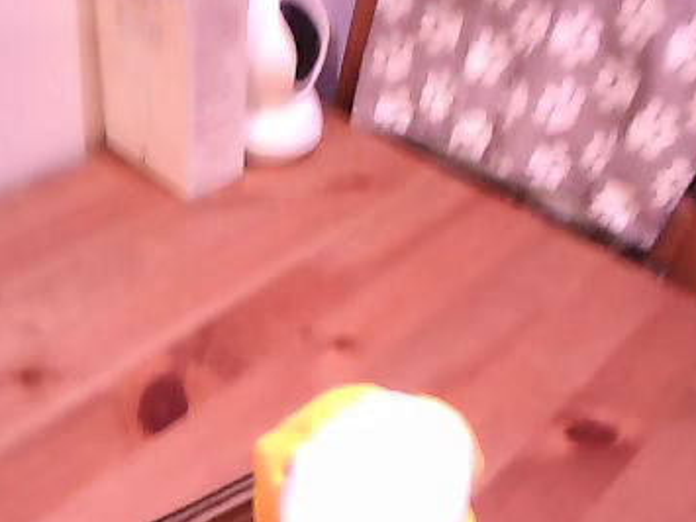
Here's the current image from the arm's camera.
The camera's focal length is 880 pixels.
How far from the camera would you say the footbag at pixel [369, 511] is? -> I'd say 9.2 centimeters.
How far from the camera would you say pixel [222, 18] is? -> I'd say 54.3 centimeters.
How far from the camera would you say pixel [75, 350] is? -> I'd say 48.7 centimeters.
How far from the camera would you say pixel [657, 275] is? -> I'd say 64.0 centimeters.
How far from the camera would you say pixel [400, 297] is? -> I'd say 55.4 centimeters.
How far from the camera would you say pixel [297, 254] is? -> I'd say 57.6 centimeters.
